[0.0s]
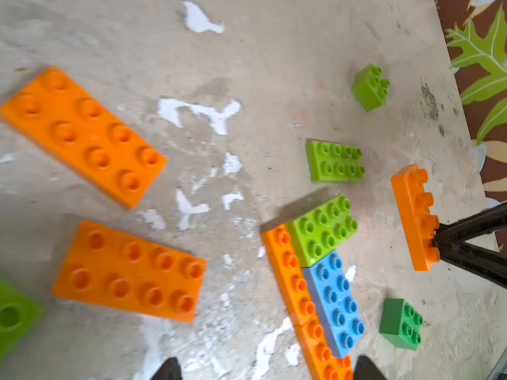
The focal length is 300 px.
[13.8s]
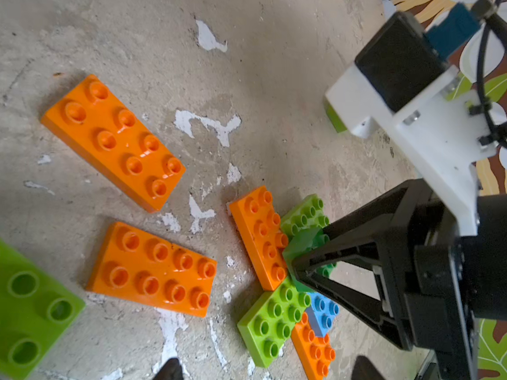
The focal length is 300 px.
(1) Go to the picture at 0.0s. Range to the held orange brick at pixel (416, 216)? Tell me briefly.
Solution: Somewhere near 0.197 m.
